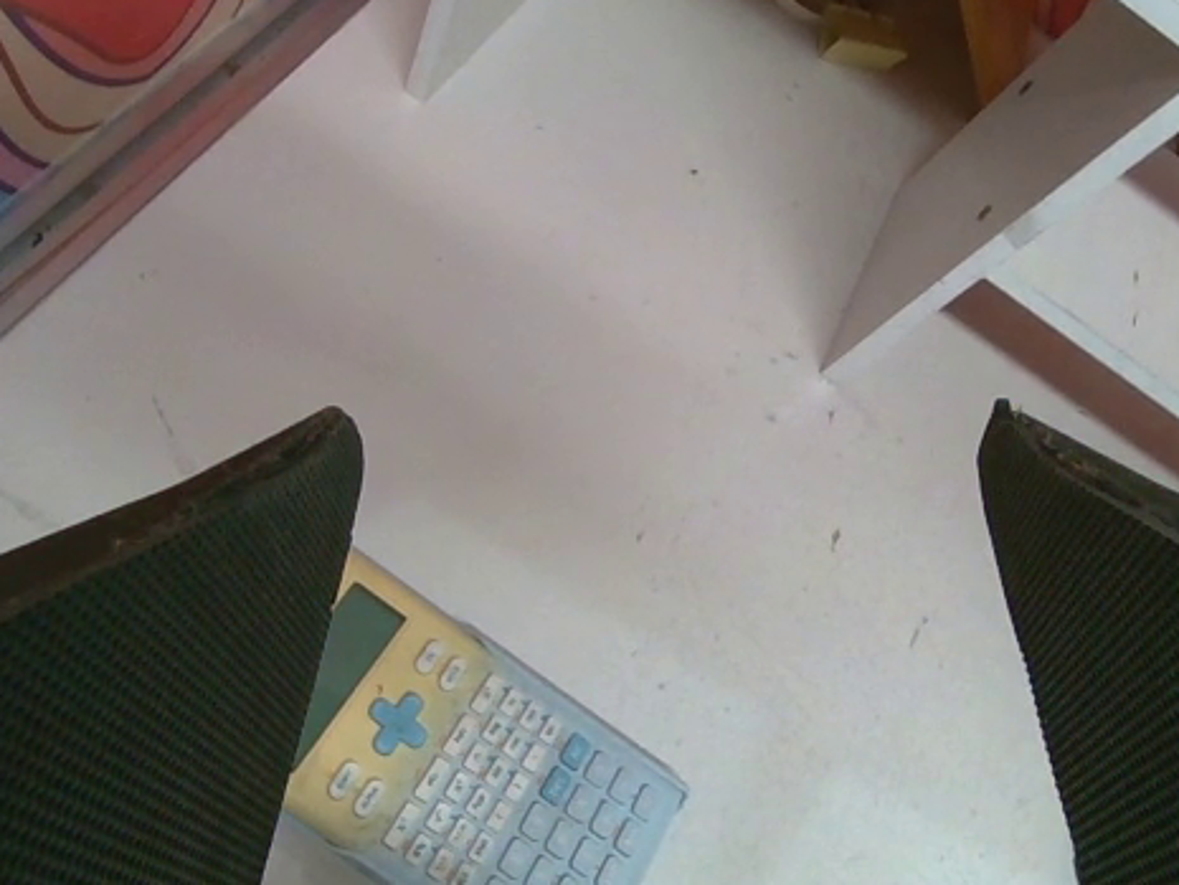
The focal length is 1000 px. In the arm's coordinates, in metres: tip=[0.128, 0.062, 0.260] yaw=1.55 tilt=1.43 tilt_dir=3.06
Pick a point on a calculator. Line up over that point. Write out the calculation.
Calculator: pixel (452, 769)
Spot straight below the gripper: (385, 696)
Offset right in the image ≈ 0.025 m
Offset up in the image ≈ -0.021 m
Image right, in the arm's axes = (cos(yaw), sin(yaw)) = (cos(1.55), sin(1.55)) = (0.021, 1.000)
Image up, in the arm's axes = (-sin(yaw), cos(yaw)) = (-1.000, 0.021)
Move = offset right × image right + offset up × image up = 0.025 × (0.021, 1.000) + (-0.021) × (-1.000, 0.021) = (0.022, 0.025) m
New position = tip + move = (0.128, 0.062) + (0.022, 0.025) = (0.150, 0.087) m
Length of the move = √(0.022² + 0.025²) = 0.033 m
Lined up before moving (within 0.02 m)? 0.033 ≥ 0.02, so no
